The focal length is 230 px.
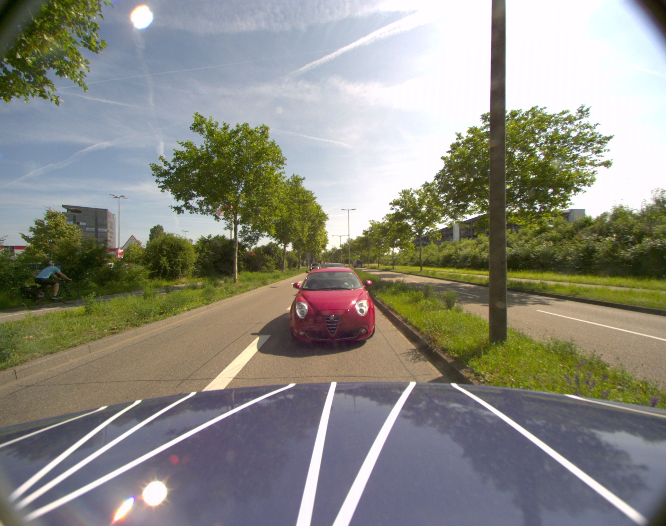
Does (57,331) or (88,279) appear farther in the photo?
(88,279)

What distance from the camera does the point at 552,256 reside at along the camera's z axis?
2424cm

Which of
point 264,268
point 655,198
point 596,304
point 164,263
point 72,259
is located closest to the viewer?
point 596,304

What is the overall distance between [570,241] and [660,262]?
11.1m

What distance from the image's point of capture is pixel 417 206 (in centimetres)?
3217

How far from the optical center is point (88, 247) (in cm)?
1331

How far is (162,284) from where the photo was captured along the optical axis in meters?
17.2

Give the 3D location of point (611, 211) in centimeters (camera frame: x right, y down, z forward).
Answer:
(2883, -558, 2429)

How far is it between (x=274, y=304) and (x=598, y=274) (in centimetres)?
2618

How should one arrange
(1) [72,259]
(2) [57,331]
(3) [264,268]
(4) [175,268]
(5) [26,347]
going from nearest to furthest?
(5) [26,347] < (2) [57,331] < (1) [72,259] < (4) [175,268] < (3) [264,268]

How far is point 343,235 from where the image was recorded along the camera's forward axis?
7242 cm

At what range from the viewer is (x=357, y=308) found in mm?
4411

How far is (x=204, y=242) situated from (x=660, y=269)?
39368mm

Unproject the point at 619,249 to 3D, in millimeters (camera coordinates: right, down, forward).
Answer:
(22121, -1231, 18137)

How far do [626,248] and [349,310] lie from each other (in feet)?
89.8

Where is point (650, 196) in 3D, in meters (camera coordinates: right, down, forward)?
(29.13, -6.36, 21.55)

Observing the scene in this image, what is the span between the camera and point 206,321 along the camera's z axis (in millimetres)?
7244

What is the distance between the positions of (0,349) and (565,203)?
19856 mm

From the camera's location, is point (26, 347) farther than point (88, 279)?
No

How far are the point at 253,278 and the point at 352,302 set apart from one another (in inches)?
652

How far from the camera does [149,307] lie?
703cm

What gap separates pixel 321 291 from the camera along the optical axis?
6.24m
